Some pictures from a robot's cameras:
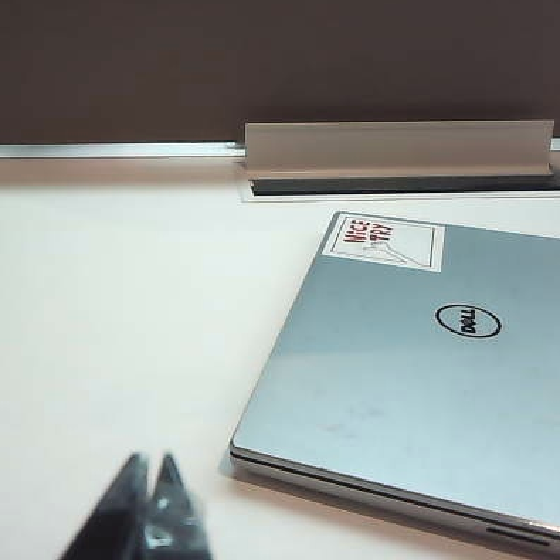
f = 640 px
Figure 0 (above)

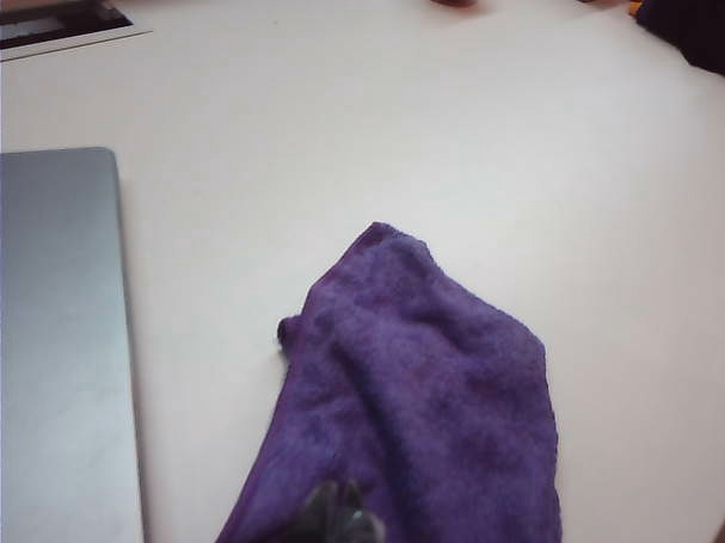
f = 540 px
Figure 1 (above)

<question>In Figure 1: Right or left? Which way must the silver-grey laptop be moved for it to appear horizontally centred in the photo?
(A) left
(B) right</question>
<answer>B</answer>
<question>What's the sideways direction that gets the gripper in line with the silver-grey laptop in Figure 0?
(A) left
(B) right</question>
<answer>B</answer>
